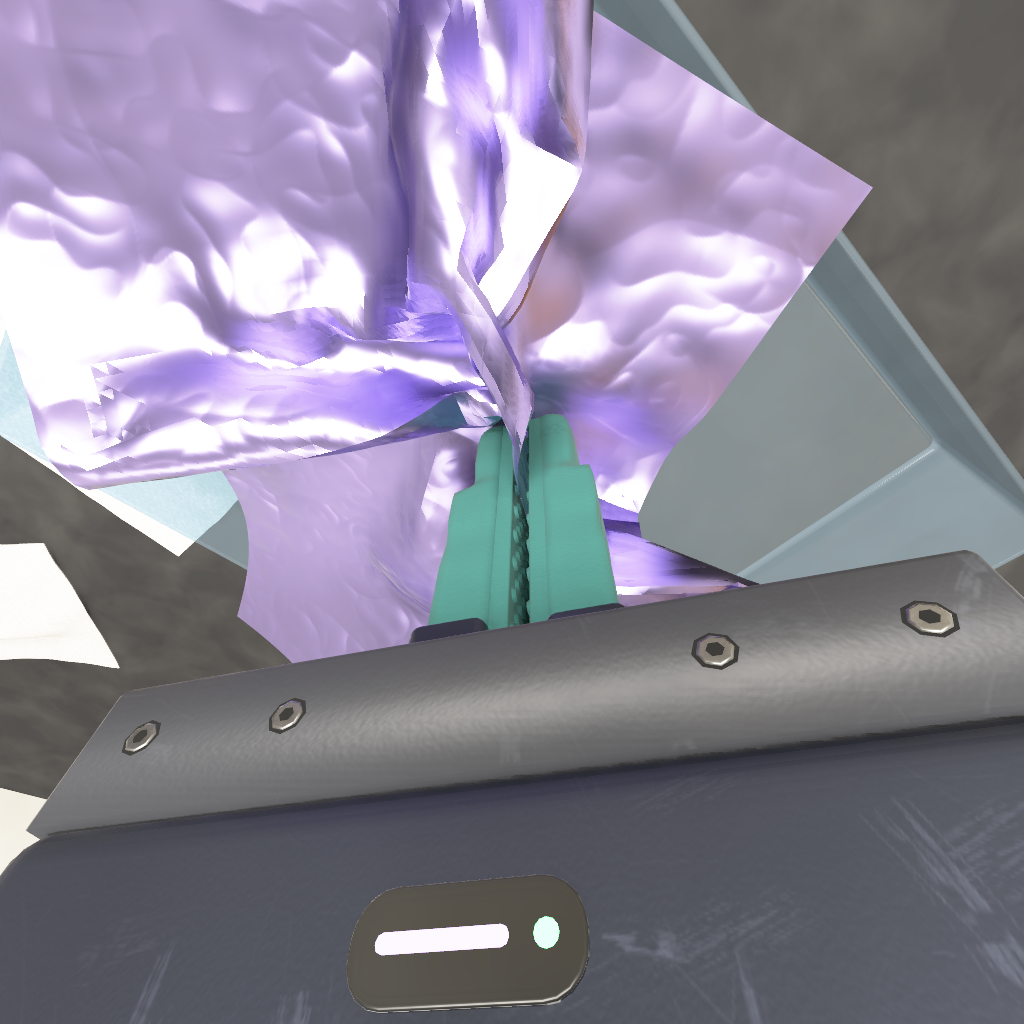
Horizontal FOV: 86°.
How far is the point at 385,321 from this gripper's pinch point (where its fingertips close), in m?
0.052

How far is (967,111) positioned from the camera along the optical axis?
0.235 meters

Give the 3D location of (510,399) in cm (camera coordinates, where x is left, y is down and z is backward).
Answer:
(0.0, -2.2, -10.5)

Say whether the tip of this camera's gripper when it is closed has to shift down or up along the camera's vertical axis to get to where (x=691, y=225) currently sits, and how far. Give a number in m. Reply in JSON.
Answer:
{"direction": "up", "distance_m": 0.047}

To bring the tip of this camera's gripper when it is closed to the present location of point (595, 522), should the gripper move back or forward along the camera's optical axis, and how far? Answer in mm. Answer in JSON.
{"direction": "back", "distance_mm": 50}

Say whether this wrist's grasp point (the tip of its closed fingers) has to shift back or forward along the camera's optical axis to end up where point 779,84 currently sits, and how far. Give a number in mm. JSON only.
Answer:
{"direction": "forward", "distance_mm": 79}

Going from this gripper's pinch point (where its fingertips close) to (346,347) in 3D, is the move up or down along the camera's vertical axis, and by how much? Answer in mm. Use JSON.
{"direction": "up", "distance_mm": 25}

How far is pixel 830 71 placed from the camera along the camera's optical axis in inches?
8.99

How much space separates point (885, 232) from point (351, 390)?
0.900 feet

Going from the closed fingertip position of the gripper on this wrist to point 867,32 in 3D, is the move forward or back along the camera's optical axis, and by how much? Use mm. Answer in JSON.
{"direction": "forward", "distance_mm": 69}

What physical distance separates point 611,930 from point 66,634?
543 mm

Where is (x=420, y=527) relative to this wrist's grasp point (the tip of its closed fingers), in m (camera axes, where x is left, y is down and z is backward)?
(0.035, 0.022, -0.027)

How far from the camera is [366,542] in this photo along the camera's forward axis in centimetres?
21.8

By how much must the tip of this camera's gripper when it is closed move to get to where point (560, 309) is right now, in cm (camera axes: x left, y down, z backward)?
(-0.7, -3.3, 1.9)

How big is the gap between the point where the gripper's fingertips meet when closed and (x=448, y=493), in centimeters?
3.2

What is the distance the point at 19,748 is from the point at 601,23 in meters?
0.751

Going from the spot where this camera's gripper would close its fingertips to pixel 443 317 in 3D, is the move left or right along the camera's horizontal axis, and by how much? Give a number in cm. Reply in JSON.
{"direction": "left", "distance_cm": 2.0}

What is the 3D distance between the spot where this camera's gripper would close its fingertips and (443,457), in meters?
0.026

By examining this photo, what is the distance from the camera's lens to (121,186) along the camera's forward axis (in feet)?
0.394

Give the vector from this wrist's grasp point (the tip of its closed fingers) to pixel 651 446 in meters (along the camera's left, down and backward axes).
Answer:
(-0.035, -0.002, -0.004)
